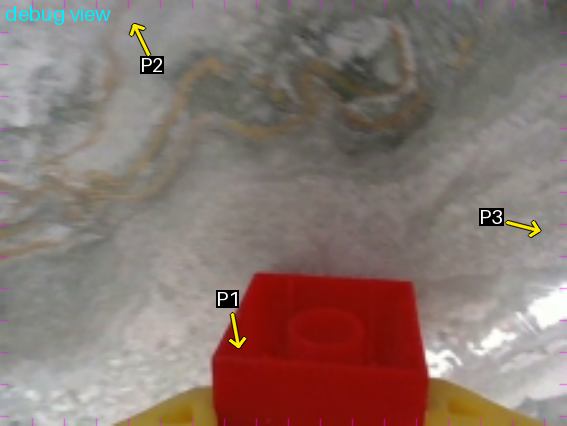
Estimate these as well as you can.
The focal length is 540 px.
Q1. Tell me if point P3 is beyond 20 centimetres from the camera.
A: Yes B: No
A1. B

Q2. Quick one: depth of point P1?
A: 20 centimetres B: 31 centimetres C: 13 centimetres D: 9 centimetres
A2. D

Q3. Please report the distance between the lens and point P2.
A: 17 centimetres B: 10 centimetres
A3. B

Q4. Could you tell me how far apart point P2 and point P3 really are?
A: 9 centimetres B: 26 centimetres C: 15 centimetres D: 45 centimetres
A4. A

